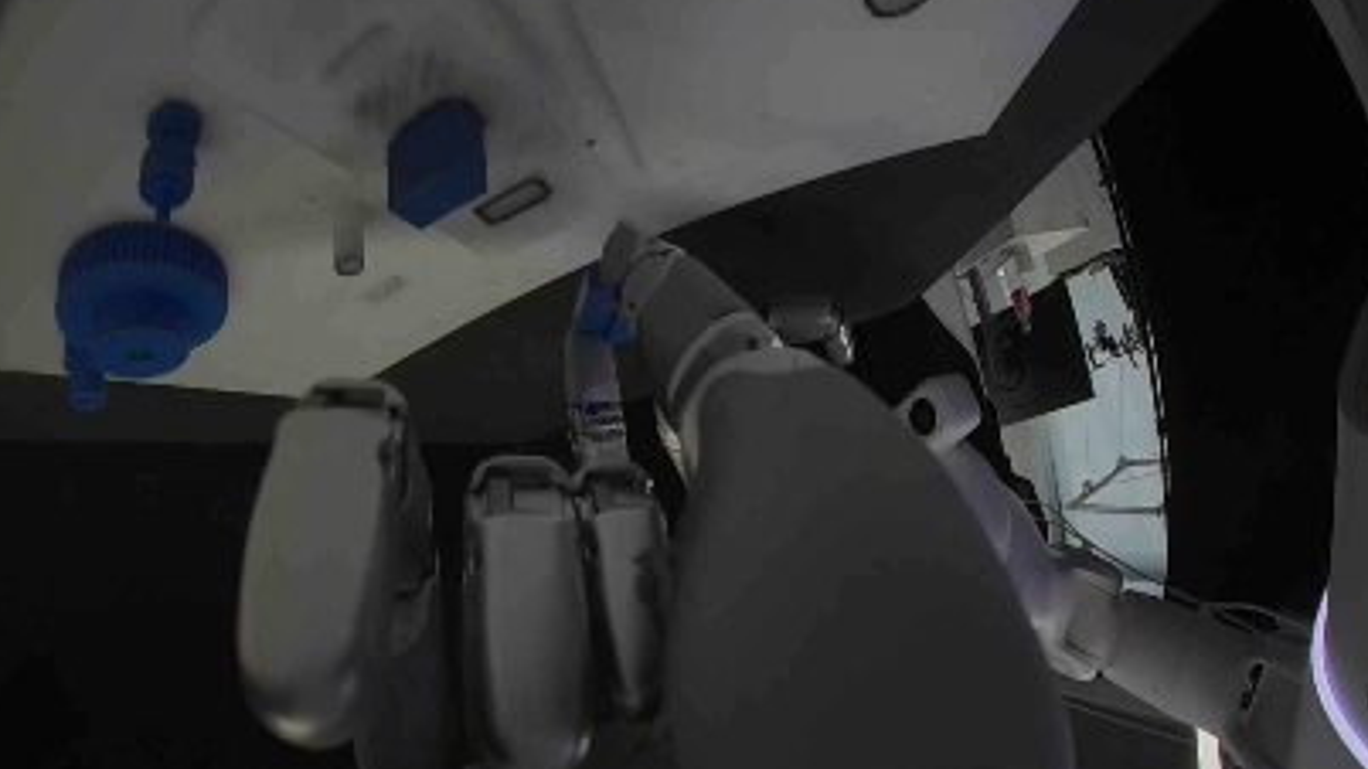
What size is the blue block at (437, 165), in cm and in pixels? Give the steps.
True size ≈ 2.3 cm
Endpoints: (437, 103), (437, 219)
Size in pixels = 219 − 103 = 116 px
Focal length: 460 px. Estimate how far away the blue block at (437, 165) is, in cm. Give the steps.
Distance from the camera = focal length × true size ÷ size in pixels = 460 × 2.3 ÷ 116 = 9.1 cm
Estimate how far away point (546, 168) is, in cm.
12.7
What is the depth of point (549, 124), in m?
0.110
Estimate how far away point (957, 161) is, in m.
0.205
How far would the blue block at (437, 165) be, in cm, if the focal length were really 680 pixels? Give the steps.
Distance from the camera = focal length × true size ÷ size in pixels = 680 × 2.3 ÷ 116 = 13.5 cm
